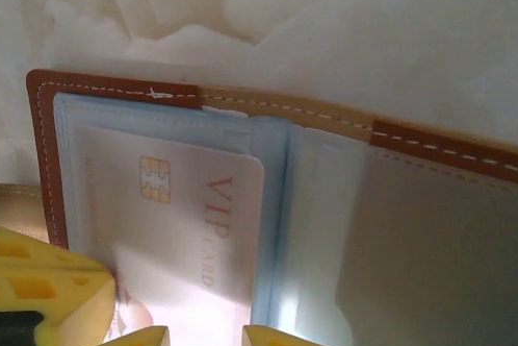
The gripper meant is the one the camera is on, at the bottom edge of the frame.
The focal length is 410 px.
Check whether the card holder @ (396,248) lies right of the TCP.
Yes
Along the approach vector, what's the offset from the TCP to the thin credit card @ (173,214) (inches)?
0.9
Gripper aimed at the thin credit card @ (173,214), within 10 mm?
No
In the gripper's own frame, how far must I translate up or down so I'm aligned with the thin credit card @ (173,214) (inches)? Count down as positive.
-0.8
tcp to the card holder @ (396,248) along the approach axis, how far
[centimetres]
0.7
